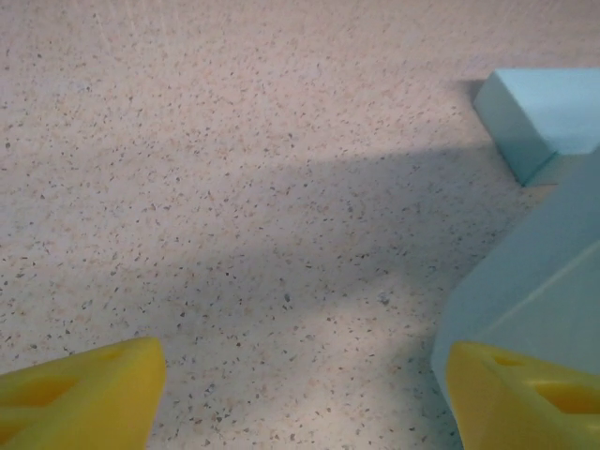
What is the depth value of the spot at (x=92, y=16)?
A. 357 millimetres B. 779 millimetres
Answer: A
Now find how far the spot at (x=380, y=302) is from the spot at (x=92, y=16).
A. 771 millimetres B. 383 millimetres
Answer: B
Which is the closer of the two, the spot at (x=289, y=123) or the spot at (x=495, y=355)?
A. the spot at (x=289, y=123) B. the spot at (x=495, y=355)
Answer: B
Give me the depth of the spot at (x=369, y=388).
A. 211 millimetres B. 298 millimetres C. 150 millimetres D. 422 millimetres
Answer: A
